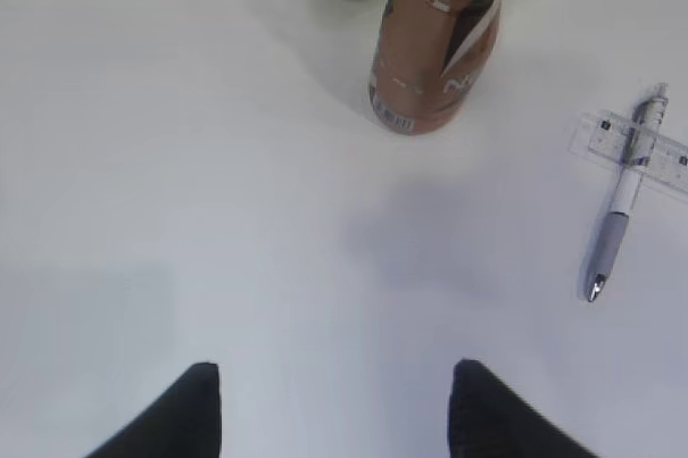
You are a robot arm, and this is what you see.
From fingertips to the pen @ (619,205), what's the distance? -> 278mm
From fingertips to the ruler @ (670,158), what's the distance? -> 321mm
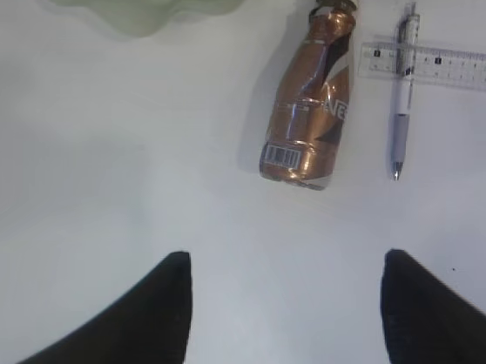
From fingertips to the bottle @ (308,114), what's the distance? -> 206mm
